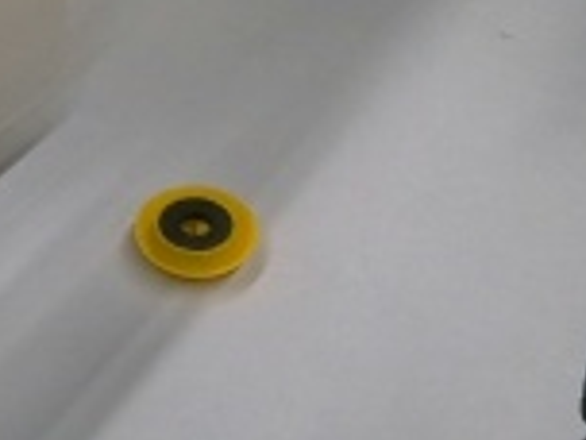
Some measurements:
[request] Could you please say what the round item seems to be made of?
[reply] Its outer part seems to be plastic or rubber, though the blur makes it hard to be certain.
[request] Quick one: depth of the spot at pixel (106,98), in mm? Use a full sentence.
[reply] The spot at pixel (106,98) sits 241mm from the camera.
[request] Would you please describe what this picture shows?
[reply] A slightly blurry view shows a small yellow disc with a dark ring on top, resting on a plain whitish surface with a soft grey shadow across it.
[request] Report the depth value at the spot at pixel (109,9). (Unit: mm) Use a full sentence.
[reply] Along the camera's viewing axis, the spot at pixel (109,9) is 275mm out.
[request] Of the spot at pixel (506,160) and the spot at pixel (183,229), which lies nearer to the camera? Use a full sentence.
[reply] In the comparison between the spot at pixel (506,160) and the spot at pixel (183,229), the closer to the camera is the spot at pixel (183,229).
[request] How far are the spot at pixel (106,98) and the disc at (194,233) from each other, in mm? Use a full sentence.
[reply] distance from the spot at pixel (106,98) to the disc at (194,233) is roughly 63mm
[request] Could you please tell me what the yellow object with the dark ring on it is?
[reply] It looks like a small round disc with a hole or recess in its centre.
